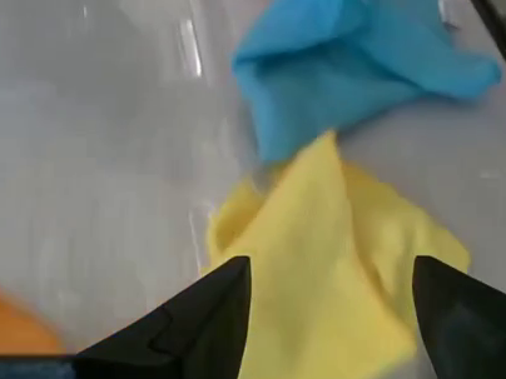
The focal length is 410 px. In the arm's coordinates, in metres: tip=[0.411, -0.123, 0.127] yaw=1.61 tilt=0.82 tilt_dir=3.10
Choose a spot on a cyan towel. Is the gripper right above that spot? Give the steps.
Cyan towel: pixel (345, 51)
Where the gripper would land: (302, 337)
Offset right in the picture: about 0.033 m
Offset up in the picture: about 0.206 m
Picture right, in the arm's axes = (cos(yaw), sin(yaw)) = (cos(1.61), sin(1.61)) = (-0.039, 0.999)
Picture up, in the arm's axes = (-sin(yaw), cos(yaw)) = (-0.999, -0.039)
Move = offset right * picture right + offset up * picture up = 0.033 * (-0.039, 0.999) + 0.206 * (-0.999, -0.039) = (-0.207, 0.025) m
Goal = tip + move = (0.411, -0.123) + (-0.207, 0.025) = (0.204, -0.098) m
Length of the move = sqrt((-0.207)^2 + 0.025^2) = 0.209 m
Lined up (within 0.02 m)? 0.209 >= 0.02, so no
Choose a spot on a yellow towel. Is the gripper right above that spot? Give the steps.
Yellow towel: pixel (331, 235)
Where the gripper would land: (302, 337)
Offset right in the picture: about 0.016 m
Offset up in the picture: about 0.054 m
Picture right, in the arm's axes = (cos(yaw), sin(yaw)) = (cos(1.61), sin(1.61)) = (-0.039, 0.999)
Picture up, in the arm's axes = (-sin(yaw), cos(yaw)) = (-0.999, -0.039)
Move = offset right * picture right + offset up * picture up = 0.016 * (-0.039, 0.999) + 0.054 * (-0.999, -0.039) = (-0.055, 0.014) m
Goal = tip + move = (0.411, -0.123) + (-0.055, 0.014) = (0.356, -0.109) m
Length of the move = sqrt((-0.055)^2 + 0.014^2) = 0.057 m
Lined up (within 0.02 m)? 0.057 >= 0.02, so no
